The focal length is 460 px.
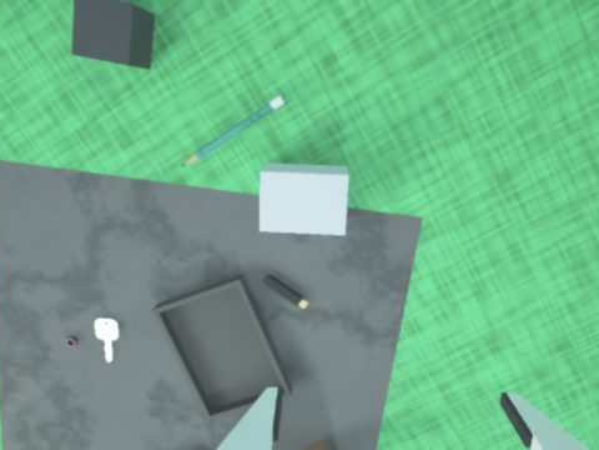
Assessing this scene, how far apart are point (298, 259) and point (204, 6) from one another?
0.239m

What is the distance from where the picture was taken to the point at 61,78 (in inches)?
16.27

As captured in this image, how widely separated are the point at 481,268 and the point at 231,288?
24.3 centimetres

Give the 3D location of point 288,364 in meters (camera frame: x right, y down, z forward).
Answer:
(-0.011, 0.144, 0.473)

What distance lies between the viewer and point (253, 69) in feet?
1.313

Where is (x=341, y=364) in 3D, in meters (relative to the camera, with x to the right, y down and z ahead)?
(0.043, 0.144, 0.469)

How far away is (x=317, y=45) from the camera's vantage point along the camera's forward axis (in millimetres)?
392

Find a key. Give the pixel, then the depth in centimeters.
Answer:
[107, 333], 47.4 centimeters

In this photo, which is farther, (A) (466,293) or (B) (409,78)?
(A) (466,293)

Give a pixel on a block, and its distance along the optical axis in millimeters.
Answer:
[303,199], 374 millimeters

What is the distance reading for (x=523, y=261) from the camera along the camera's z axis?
1.408 feet

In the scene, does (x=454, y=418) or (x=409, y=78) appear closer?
(x=409, y=78)

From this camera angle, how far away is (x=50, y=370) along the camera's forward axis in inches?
19.43

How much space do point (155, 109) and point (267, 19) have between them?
128 mm

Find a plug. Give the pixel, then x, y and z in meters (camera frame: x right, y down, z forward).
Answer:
[285,291], at (-0.014, 0.065, 0.445)

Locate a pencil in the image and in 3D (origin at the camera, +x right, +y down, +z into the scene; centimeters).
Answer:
(236, 129), at (-5.6, -8.5, 40.8)

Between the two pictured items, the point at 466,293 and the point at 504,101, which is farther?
the point at 466,293

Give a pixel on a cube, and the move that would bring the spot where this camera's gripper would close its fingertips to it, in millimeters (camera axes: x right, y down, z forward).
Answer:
(112, 33), offset (-176, -208, 198)

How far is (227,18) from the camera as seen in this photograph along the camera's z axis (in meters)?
0.391

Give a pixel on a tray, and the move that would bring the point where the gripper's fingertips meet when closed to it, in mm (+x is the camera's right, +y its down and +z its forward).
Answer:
(222,346), offset (-111, 66, 311)

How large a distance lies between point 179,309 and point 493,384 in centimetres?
33.0

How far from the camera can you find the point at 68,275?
46.3cm

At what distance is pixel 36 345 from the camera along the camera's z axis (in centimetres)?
48.7
